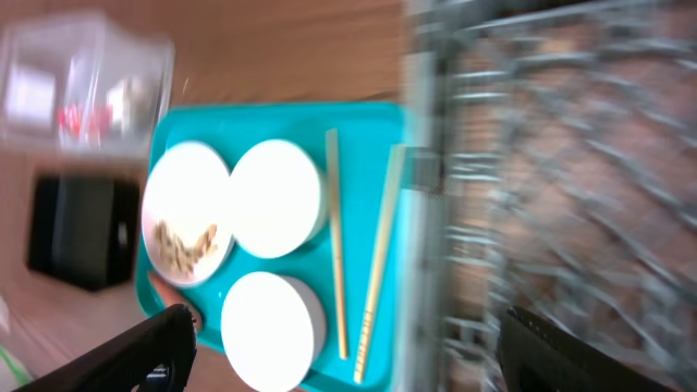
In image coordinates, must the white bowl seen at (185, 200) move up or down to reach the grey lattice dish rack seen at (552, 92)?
up
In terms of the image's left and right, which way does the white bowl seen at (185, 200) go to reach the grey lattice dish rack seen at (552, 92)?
right
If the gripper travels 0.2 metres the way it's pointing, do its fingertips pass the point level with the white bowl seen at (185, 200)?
no
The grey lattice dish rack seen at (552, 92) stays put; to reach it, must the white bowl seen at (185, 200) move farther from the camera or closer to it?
closer
